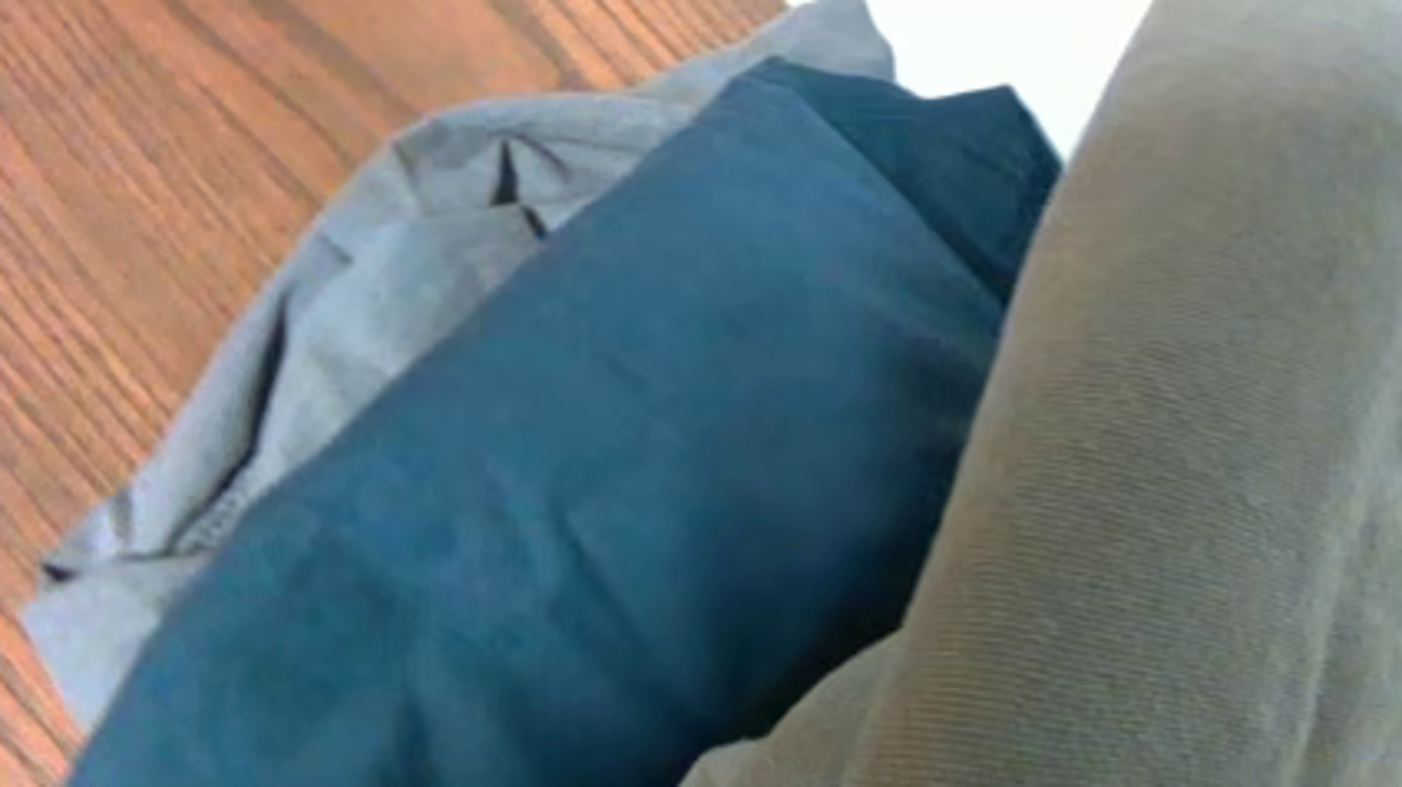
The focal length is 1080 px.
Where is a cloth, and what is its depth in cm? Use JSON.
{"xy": [448, 209], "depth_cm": 25.8}
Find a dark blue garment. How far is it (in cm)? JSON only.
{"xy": [593, 543], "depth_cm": 20.7}
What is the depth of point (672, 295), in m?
0.224
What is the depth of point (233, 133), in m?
0.282
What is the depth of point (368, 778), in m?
0.189
